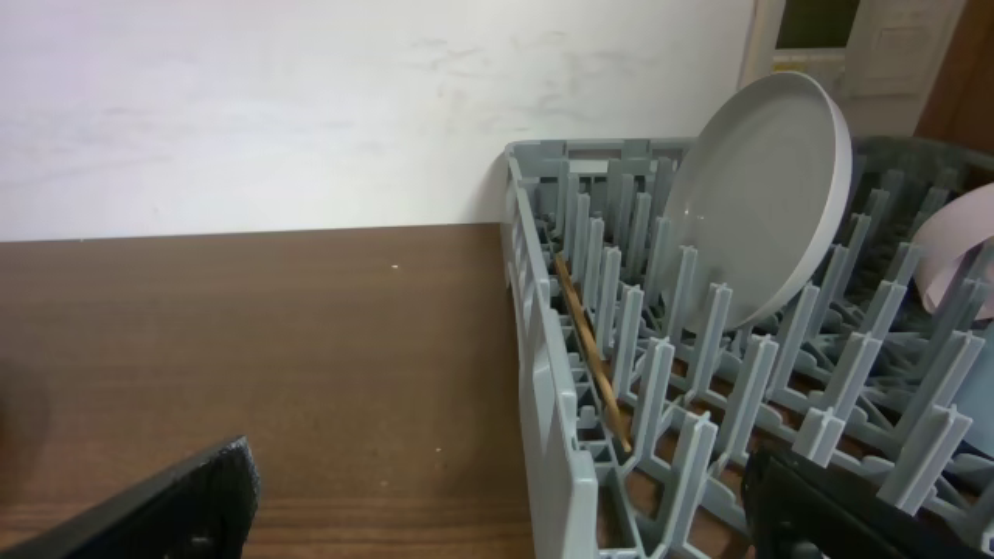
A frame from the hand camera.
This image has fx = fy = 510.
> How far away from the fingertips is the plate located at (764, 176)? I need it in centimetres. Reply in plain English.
roughly 33.9 cm
